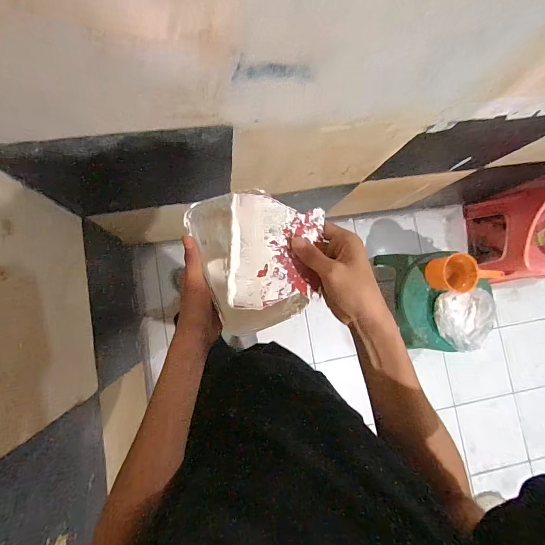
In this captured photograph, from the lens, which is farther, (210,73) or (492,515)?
(210,73)

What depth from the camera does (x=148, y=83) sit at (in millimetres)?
409

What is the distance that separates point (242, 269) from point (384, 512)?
29.3 cm

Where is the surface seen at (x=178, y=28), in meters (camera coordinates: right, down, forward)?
(-0.097, -0.251, 0.327)

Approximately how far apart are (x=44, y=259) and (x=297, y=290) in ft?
1.818

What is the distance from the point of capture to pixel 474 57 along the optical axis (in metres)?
0.462

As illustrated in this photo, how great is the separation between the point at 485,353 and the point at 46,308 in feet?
5.574

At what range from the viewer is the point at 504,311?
1.559m

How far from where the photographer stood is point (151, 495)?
0.335 meters

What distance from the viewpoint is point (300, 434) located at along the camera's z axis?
416 mm

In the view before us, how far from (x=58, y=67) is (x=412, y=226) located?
54.55 inches

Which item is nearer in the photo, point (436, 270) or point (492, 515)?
point (492, 515)

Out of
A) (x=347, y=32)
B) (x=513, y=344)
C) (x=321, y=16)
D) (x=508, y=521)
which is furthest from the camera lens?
(x=513, y=344)

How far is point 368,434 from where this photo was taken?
399mm

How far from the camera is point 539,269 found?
1.232 meters

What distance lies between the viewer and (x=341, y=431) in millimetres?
412

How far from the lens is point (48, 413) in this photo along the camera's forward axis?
600mm

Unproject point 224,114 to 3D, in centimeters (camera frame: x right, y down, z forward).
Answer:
(-7.4, -24.3, 49.6)

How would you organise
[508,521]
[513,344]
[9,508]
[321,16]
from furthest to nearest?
1. [513,344]
2. [9,508]
3. [321,16]
4. [508,521]

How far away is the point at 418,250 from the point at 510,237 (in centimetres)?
33.1

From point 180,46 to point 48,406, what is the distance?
0.637m

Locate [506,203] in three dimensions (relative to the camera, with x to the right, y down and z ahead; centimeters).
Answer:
(88.9, -26.6, 126.9)
